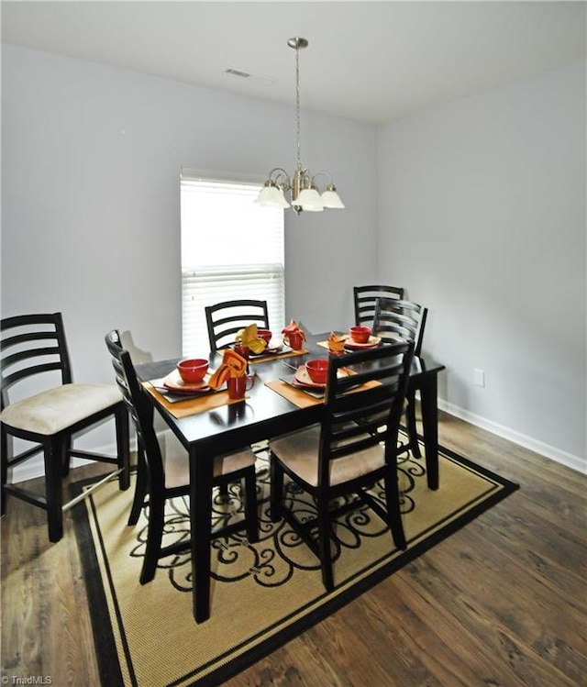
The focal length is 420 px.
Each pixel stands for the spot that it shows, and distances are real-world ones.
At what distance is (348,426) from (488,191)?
84.7 inches

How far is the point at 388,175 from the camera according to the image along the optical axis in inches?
156

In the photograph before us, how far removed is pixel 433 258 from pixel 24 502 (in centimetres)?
345

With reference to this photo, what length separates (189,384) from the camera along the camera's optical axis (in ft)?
6.47

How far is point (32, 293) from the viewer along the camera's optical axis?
2564 millimetres

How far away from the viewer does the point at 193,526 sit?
1596mm

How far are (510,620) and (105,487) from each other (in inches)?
87.8

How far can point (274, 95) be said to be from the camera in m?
3.14

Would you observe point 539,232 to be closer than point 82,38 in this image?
No

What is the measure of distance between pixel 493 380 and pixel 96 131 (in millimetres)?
3303

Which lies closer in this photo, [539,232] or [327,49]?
[327,49]

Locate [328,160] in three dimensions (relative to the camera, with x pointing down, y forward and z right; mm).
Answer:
(-1607, 3688, 309)

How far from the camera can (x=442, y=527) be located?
2.21 metres

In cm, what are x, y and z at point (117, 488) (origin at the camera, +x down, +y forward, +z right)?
(89, 258, -108)

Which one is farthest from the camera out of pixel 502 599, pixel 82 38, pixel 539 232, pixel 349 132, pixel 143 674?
pixel 349 132

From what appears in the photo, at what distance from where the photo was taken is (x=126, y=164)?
276 centimetres

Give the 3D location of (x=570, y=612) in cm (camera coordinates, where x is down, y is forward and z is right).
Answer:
(109, 171, 113)

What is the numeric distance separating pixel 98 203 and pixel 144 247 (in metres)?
0.38

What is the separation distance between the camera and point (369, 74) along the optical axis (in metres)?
2.77

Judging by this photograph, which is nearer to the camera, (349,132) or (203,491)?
(203,491)

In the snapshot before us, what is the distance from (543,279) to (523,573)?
1901 mm

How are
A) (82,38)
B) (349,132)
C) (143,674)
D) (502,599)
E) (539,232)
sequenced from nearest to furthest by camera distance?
(143,674)
(502,599)
(82,38)
(539,232)
(349,132)

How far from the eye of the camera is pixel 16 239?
2.48 m
